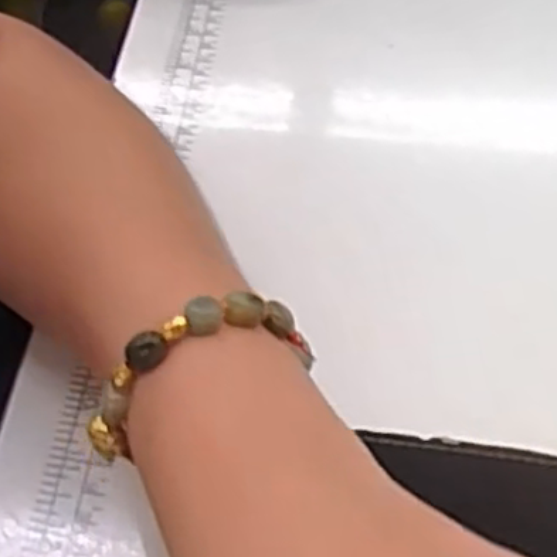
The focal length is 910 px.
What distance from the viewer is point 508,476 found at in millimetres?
321

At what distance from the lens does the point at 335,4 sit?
460 millimetres

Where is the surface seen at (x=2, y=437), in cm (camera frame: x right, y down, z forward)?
(-9.7, 5.6, 32.0)

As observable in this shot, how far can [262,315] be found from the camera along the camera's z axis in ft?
0.863

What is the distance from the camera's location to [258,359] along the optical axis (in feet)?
0.828

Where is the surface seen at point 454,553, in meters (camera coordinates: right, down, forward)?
(0.040, 0.063, 0.230)

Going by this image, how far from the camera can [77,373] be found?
33.4cm

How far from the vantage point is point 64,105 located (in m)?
0.326

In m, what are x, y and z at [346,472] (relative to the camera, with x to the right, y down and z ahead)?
(0.016, 0.046, 0.233)

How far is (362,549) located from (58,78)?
0.673ft

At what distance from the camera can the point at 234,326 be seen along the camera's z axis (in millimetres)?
254

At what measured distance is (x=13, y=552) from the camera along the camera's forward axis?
301 mm

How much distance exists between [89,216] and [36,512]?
101 millimetres

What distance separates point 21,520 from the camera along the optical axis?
0.307m

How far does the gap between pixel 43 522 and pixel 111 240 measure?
97mm
